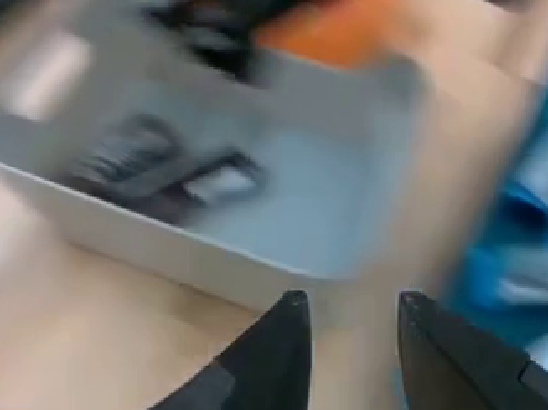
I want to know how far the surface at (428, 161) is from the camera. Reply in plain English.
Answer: Maybe 34 cm.
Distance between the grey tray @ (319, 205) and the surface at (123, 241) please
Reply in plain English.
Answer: I'd say 11 cm.
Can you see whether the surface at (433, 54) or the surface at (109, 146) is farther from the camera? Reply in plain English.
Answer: The surface at (433, 54) is deeper.
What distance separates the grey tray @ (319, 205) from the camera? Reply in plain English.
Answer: The camera is 32 cm from the grey tray @ (319, 205).
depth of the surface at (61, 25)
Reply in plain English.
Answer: Close to 29 cm.
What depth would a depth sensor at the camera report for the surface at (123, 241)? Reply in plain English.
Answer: About 26 cm.
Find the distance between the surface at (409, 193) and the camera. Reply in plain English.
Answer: The surface at (409, 193) sits about 33 cm away.
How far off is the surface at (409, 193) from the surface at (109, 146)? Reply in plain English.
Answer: That's roughly 18 cm.
